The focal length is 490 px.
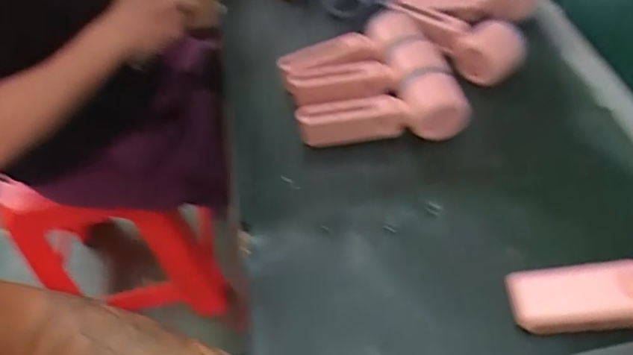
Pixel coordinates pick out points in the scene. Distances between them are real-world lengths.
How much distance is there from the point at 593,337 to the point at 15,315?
416 mm

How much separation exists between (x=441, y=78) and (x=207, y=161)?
1.473 feet

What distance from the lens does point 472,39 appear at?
0.53 m

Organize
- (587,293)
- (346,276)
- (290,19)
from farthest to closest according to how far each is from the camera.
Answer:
(290,19) → (346,276) → (587,293)

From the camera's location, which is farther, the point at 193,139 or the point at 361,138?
the point at 193,139

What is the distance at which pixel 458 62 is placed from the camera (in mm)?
548

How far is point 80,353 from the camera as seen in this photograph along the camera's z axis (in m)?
0.32

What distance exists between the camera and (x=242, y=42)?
0.86 m

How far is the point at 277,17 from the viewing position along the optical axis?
0.72 metres

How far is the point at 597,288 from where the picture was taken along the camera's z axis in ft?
1.24

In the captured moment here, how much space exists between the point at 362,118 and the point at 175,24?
0.26m

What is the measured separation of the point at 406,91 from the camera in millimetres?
500

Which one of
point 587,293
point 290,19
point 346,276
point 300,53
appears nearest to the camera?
point 587,293

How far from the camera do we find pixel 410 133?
0.51m

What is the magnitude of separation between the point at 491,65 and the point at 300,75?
0.718 ft

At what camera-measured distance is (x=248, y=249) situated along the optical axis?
472 millimetres

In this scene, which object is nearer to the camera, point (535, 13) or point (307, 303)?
point (307, 303)

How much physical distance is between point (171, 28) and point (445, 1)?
330 mm

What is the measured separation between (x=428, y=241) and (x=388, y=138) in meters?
0.11

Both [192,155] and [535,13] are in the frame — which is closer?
[535,13]

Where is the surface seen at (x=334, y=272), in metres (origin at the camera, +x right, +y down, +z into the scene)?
(0.018, 0.095, 0.495)

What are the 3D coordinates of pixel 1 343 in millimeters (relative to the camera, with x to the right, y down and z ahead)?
(-197, 104, 309)

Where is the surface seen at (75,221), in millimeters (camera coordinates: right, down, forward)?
(-451, 82, 924)
